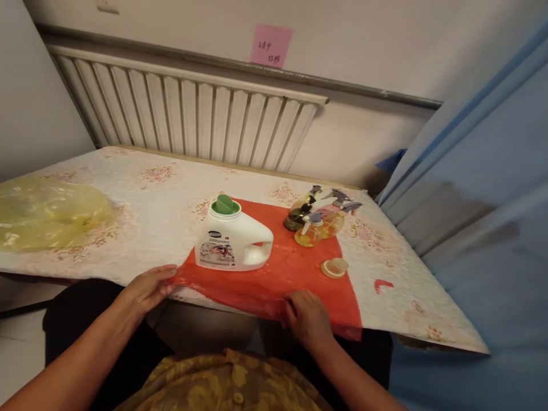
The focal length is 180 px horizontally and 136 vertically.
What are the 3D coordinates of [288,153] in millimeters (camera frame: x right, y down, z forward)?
(77, -409, 1102)

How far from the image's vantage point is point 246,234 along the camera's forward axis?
366 millimetres

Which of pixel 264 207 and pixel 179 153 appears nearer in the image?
pixel 264 207

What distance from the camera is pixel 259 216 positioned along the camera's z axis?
2.355ft

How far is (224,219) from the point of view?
12.44 inches

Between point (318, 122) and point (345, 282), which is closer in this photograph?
point (345, 282)

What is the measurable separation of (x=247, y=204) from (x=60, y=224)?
0.593 m

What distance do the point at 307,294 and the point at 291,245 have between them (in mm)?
249

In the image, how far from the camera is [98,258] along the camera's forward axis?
41.3 cm

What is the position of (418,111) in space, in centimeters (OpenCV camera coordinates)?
(62.0, -53.9, 89.0)

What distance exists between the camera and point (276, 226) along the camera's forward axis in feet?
2.262

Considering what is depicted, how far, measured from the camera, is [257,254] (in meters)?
0.472

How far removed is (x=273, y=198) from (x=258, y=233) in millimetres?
484

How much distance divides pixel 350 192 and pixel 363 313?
31.97 inches

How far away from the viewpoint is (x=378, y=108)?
0.891 meters

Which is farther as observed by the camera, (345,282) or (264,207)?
(264,207)

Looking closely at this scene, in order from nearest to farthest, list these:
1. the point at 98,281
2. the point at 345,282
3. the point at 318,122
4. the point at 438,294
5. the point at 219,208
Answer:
the point at 219,208 < the point at 98,281 < the point at 345,282 < the point at 438,294 < the point at 318,122

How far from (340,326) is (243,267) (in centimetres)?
27.7

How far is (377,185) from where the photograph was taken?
124.8 cm

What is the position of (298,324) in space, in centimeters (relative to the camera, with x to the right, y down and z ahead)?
(4.2, 28.2, 33.5)

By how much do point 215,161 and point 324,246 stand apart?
923mm

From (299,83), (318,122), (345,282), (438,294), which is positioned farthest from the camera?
(318,122)

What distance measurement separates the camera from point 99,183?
65.6 centimetres
